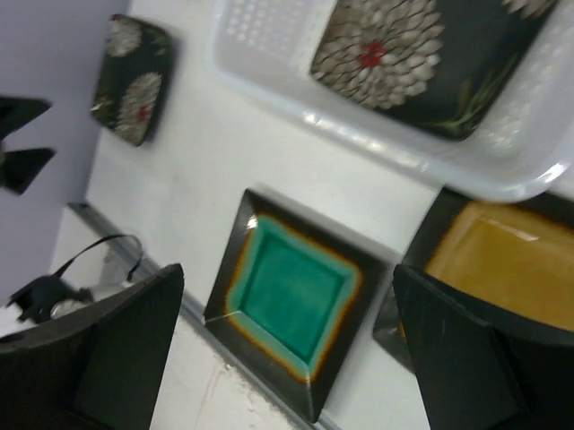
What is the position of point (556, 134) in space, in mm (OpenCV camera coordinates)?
(167, -52, 220)

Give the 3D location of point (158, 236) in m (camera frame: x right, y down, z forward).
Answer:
(-0.222, 0.031, 0.586)

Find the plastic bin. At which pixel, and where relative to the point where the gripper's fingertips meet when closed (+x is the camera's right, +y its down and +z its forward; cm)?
(268, 84), offset (-2.1, -15.8, 20.7)

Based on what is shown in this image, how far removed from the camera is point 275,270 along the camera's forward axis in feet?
1.454

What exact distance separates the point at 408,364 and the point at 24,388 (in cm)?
34.0

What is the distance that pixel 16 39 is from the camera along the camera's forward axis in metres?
0.563

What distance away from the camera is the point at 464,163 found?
0.834 ft

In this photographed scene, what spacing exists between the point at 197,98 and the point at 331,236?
31.3 cm

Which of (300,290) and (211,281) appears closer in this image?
(300,290)

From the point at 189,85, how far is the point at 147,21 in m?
0.173

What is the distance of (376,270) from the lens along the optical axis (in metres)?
0.356

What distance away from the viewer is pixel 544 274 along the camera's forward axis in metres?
0.293

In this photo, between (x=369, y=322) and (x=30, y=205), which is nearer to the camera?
(x=369, y=322)

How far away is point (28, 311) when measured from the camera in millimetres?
470

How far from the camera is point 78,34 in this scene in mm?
614

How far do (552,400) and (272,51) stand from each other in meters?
0.430

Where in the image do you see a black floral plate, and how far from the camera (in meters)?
(421, 54), 0.339 meters

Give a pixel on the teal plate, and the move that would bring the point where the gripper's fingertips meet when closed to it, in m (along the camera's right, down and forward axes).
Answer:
(291, 295), offset (0.003, 0.071, 0.282)

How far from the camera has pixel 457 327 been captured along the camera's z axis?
93 mm
